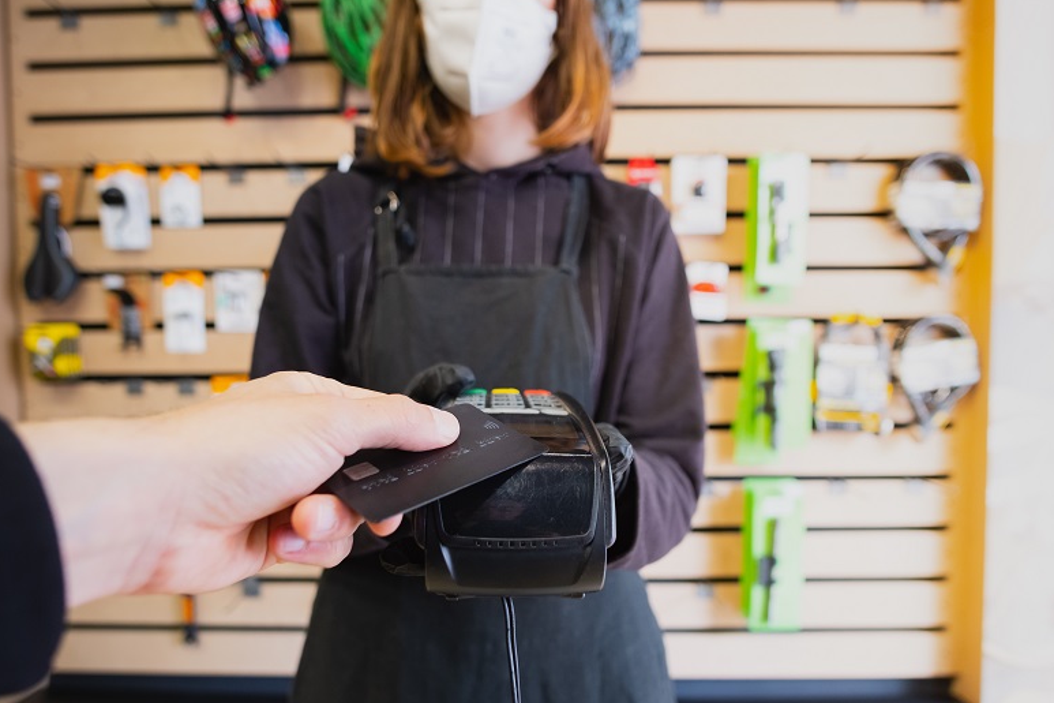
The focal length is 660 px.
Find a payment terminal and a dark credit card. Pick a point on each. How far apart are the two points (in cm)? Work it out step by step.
Payment terminal: pixel (525, 508), depth ~ 25.1 cm
Dark credit card: pixel (430, 467), depth ~ 24.2 cm
Gap across the image ~ 3.9 cm
Depth gap = 25.1 - 24.2 = 0.9 cm
Total distance = sqrt(gap across the image**2 + depth gap**2) = sqrt(3.9**2 + 0.9**2) = 4.0 cm
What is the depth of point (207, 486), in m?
0.241
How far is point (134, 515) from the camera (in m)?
0.228
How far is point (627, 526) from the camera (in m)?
0.332
